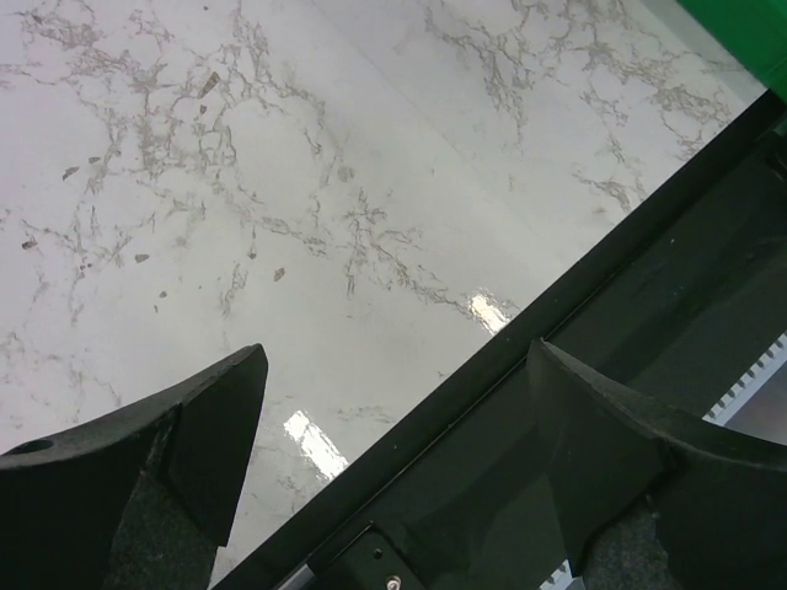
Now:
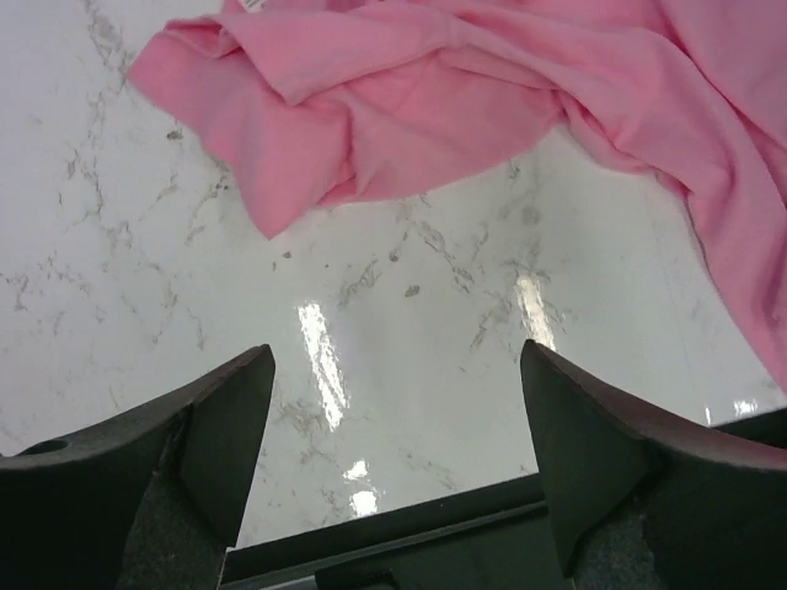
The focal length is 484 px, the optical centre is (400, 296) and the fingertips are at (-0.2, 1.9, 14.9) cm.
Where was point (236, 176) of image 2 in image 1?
[96, 254]
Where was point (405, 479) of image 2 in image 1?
[346, 432]
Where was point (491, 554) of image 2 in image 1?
[452, 463]
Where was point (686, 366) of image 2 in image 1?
[528, 228]
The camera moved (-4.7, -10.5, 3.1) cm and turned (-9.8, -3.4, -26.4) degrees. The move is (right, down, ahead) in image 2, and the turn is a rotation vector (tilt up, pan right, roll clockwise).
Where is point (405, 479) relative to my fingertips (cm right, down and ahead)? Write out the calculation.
Same point in image 1: (346, 432)
Lens distortion: small
With the camera's turn undone = (346, 432) rotated by (9.8, 3.4, 26.4) degrees = (341, 318)
Shift in y = 318 - 479 = -161 px
Pixels from centre = 318 - 296 = 22 px
Depth = (focal length · move down - pixels from centre · move ahead) / shift = (484 · (-10.5) - 22 · 3.1) / (-161) = (-5082 - 68.2) / (-161) = -5150.2 / (-161) = 32.0 cm
Right of the camera = (x - centre x) · depth / focal length = (405 - 400) · 32.0 / 484 = 0.3 cm
Down from the camera = (y - centre y) · depth / focal length = (479 - 296) · 32.0 / 484 = 12.1 cm
From the fingertips = (right, down, depth) - fingertips = (0.3, 12.1, 32.0) - (-0.2, 1.9, 14.9) = (0.5, 10.2, 17.1) cm
Between the fingers? no
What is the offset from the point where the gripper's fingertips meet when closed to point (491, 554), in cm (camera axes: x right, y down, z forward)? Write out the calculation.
Same point in image 1: (452, 463)
Lens distortion: small
With the camera's turn undone = (452, 463) rotated by (9.8, 3.4, 26.4) degrees = (419, 389)
Shift in y = 389 - 554 = -165 px
Pixels from centre = 389 - 296 = 93 px
Depth = (focal length · move down - pixels from centre · move ahead) / shift = (484 · (-10.5) - 93 · 3.1) / (-165) = (-5082 - 288.3) / (-165) = -5370.3 / (-165) = 32.5 cm
Right of the camera ≈ 6.2 cm
Down from the camera ≈ 17.5 cm
From the fingertips = (right, down, depth) - fingertips = (6.2, 17.5, 32.5) - (-0.2, 1.9, 14.9) = (6.4, 15.6, 17.6) cm
Between the fingers? no
